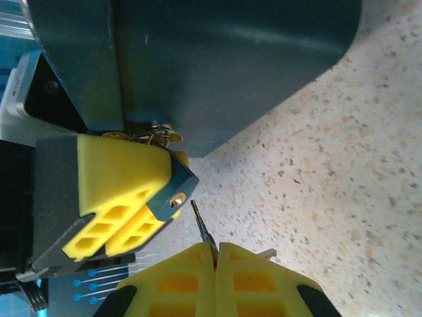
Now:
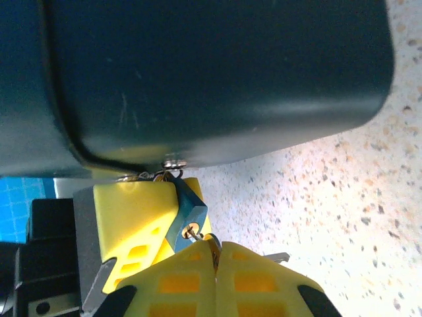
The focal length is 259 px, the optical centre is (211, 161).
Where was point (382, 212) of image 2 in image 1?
[292, 164]
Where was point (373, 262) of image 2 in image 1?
[282, 207]
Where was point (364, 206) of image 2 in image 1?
[281, 161]
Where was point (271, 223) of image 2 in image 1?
[215, 189]
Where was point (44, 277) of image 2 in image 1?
out of view
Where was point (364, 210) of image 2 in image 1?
[281, 164]
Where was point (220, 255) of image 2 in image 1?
on the gripper
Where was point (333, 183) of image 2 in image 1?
[263, 145]
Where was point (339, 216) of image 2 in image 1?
[264, 173]
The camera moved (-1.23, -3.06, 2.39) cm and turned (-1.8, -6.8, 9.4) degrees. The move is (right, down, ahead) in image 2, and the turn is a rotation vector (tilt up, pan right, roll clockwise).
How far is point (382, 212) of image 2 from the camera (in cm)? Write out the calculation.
In image 1: (292, 164)
Lens distortion: small
With the camera's turn undone = (292, 164) rotated by (1.8, 6.8, -9.4) degrees = (326, 139)
Parallax in y = 139 - 212 = -73 px
Pixels from centre = 139 - 161 = -22 px
Depth = (focal length × move down - pixels from centre × move ahead) / parallax = (259 × (-3.06) - (-22) × 2.39) / (-73) = (-792.54 - (-52.58)) / (-73) = -739.96 / (-73) = 10.1 cm
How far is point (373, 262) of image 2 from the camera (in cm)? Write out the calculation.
In image 1: (282, 207)
Lens distortion: small
With the camera's turn undone = (282, 207) rotated by (1.8, 6.8, -9.4) degrees = (322, 185)
Parallax in y = 185 - 262 = -77 px
Pixels from centre = 185 - 161 = 24 px
Depth = (focal length × move down - pixels from centre × move ahead) / parallax = (259 × (-3.06) - 24 × 2.39) / (-77) = (-792.54 - 57.36) / (-77) = -849.9 / (-77) = 11.0 cm
